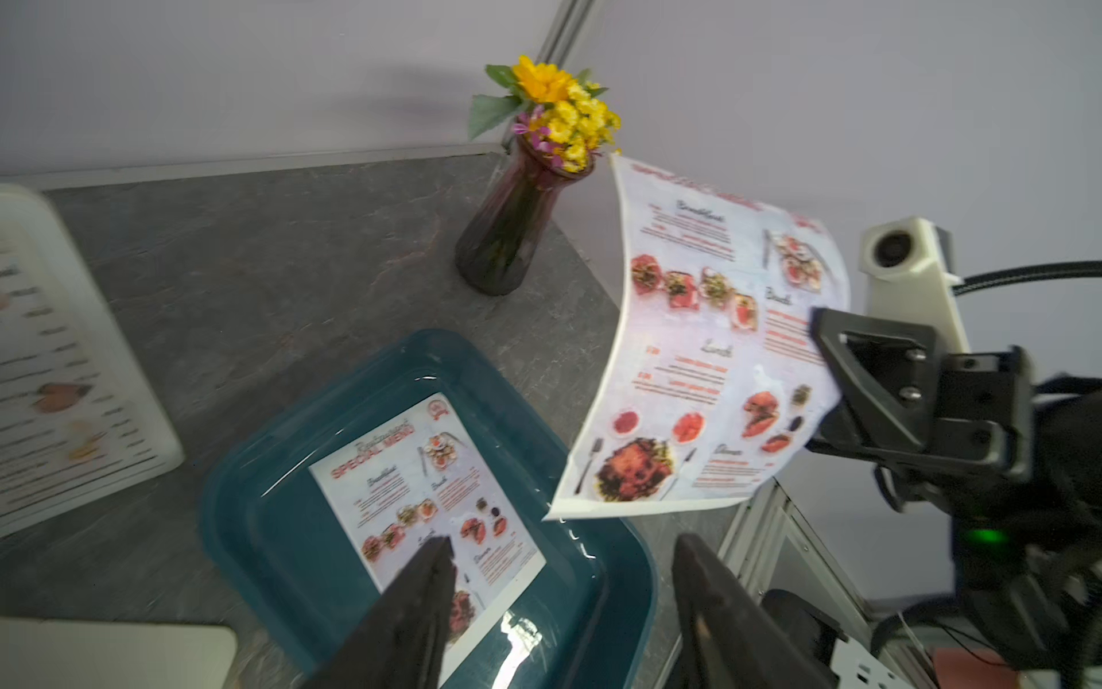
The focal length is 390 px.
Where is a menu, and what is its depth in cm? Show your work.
Position in the image: (717, 393)
Edges: (683, 509), (739, 196)
Size in pixels = sqrt((739 - 683)**2 + (509 - 196)**2) = 318 px
Physical size ~ 15.7 cm
Depth = focal length * physical size / size in pixels = 390 * 15.7 / 318 = 19.3 cm
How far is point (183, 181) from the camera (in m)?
0.414
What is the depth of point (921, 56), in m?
0.434
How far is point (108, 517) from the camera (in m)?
0.279
